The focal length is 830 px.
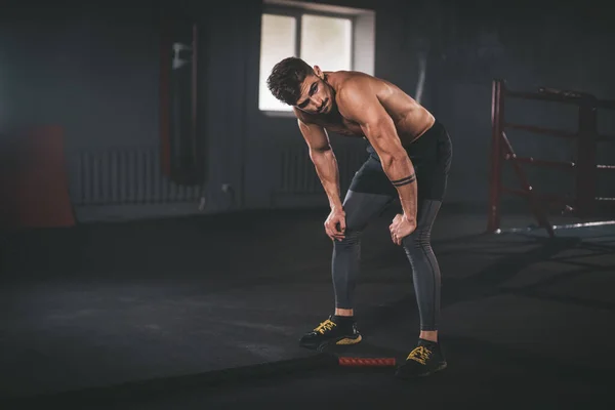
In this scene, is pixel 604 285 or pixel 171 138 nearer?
pixel 604 285

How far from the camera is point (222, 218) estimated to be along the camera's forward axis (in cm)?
956

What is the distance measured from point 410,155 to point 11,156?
6.12 meters

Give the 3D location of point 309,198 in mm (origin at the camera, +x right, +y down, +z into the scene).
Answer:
(21, -90, 11164)

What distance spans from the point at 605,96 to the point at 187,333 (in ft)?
37.5

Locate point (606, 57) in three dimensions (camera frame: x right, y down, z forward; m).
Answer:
(5.01, -2.47, 13.86)

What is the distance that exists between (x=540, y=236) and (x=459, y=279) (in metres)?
2.67

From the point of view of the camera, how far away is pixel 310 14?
11.3 m

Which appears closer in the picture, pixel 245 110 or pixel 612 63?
pixel 245 110

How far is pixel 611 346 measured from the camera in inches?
159

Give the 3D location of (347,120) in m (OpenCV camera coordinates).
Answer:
(0.17, -0.35, 3.47)

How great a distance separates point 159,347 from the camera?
387cm

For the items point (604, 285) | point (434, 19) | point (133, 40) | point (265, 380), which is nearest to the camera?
point (265, 380)

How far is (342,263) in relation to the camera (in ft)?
12.7

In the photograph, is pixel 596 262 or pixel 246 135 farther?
pixel 246 135

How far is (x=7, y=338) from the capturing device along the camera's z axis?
4.02 m

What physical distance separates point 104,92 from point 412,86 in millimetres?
4588

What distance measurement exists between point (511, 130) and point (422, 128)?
9939 millimetres

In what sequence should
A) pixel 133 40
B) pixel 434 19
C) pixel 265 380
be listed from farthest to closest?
pixel 434 19
pixel 133 40
pixel 265 380

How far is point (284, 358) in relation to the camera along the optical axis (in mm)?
3699

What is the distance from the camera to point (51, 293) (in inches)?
206

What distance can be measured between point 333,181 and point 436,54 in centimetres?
836

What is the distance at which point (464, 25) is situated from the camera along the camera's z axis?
1210 centimetres
